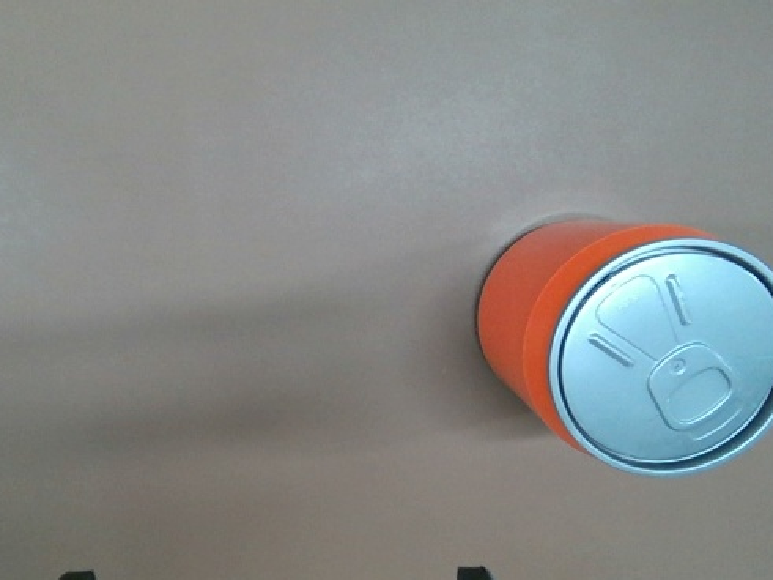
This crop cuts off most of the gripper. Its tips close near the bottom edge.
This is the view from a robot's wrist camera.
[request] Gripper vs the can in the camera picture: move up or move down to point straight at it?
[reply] up
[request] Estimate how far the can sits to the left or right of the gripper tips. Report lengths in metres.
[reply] 0.232 m to the right
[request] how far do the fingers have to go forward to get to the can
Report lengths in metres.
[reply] ~0.242 m
